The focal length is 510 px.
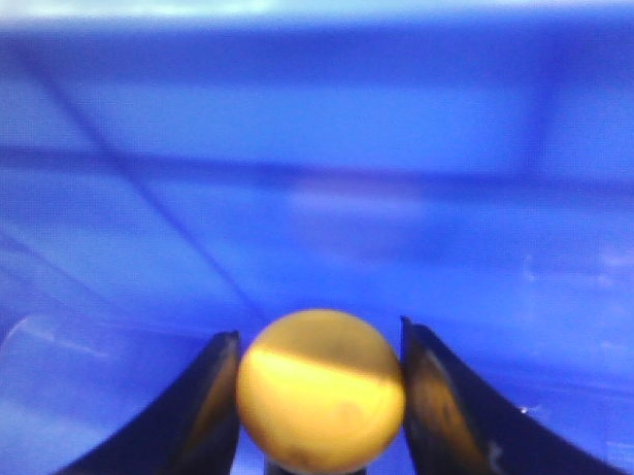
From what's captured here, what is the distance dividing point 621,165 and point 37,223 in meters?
0.133

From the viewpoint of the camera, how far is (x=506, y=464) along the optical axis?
0.065m

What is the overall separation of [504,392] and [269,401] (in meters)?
0.105

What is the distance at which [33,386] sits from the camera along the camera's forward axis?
21.5 centimetres

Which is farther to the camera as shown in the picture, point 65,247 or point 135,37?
point 65,247

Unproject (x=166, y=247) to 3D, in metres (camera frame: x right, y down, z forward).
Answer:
(-0.039, 0.003, 0.133)

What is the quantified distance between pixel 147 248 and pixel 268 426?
0.194ft

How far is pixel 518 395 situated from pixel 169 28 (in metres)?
0.164

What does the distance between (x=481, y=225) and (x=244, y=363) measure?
0.193ft

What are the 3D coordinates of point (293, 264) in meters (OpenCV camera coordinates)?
(-0.006, 0.007, 0.126)

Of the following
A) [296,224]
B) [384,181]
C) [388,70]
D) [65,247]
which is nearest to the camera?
[388,70]

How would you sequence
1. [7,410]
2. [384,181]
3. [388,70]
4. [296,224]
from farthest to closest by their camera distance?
[7,410] > [296,224] > [384,181] > [388,70]

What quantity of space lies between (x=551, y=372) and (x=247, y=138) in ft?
0.437

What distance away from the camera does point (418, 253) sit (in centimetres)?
10.8

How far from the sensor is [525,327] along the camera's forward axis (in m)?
0.134

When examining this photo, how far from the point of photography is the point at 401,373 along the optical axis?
111mm

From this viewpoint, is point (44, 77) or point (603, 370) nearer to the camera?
point (44, 77)

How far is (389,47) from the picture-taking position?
0.062 m

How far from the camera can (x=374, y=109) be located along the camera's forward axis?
2.80 inches

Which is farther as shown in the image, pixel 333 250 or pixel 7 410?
pixel 7 410

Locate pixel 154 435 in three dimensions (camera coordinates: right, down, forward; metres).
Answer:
(-0.024, 0.029, 0.075)

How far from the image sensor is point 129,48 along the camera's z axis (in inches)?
2.78

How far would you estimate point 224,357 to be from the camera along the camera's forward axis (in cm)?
9.9
